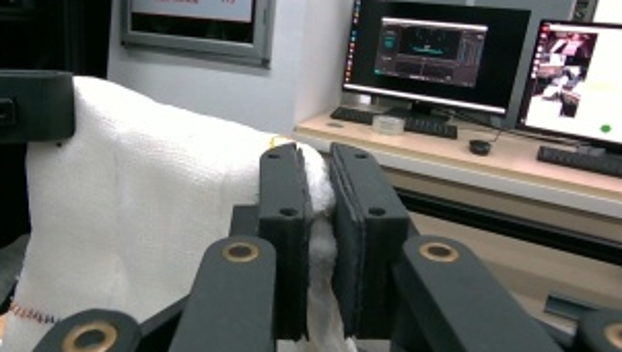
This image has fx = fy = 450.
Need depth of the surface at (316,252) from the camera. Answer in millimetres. Roughly 97 millimetres from the viewpoint.
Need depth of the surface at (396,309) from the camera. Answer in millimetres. Roughly 79 millimetres from the viewpoint.
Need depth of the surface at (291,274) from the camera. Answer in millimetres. Roughly 79 millimetres from the viewpoint.
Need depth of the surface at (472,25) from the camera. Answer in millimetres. Roughly 1563 millimetres from the viewpoint.
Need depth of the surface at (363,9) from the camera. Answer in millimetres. Roughly 1687 millimetres from the viewpoint.
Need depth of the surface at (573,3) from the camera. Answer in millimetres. Roughly 1598 millimetres from the viewpoint.
